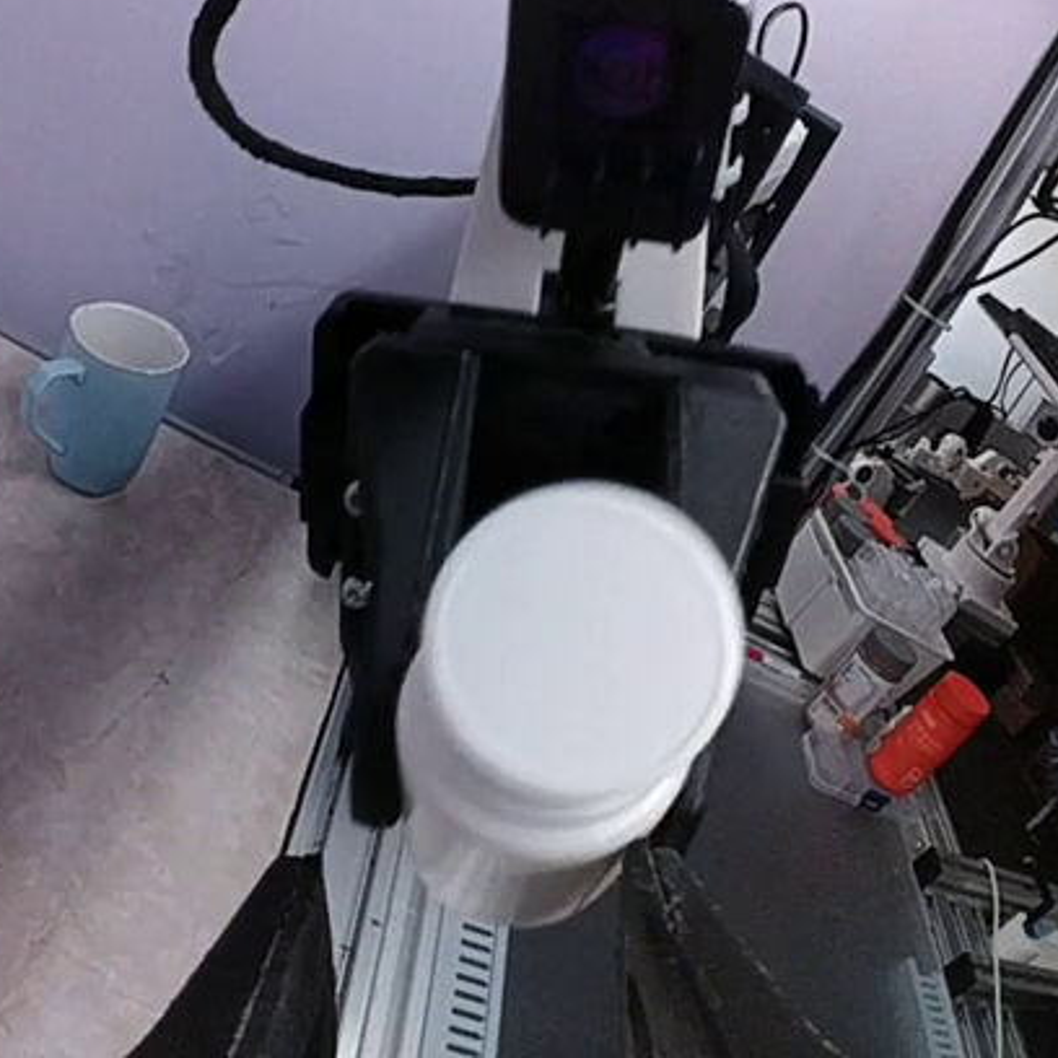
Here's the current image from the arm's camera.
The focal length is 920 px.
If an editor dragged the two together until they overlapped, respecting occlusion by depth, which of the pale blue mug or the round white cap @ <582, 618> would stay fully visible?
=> The round white cap.
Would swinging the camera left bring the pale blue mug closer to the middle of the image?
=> Yes.
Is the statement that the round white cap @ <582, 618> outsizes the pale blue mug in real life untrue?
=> Yes.
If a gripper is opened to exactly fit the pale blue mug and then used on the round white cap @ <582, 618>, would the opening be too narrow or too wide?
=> Too wide.
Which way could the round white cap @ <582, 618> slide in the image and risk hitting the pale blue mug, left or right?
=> Left.
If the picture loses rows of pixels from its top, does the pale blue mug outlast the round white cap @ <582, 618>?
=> No.
